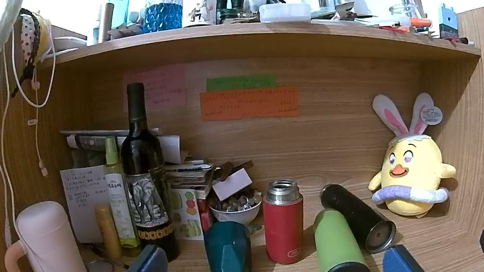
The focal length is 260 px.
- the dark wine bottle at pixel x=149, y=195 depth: 0.360m
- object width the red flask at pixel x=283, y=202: 0.059m
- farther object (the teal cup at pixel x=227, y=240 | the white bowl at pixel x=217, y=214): the white bowl
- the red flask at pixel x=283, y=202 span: 0.135m
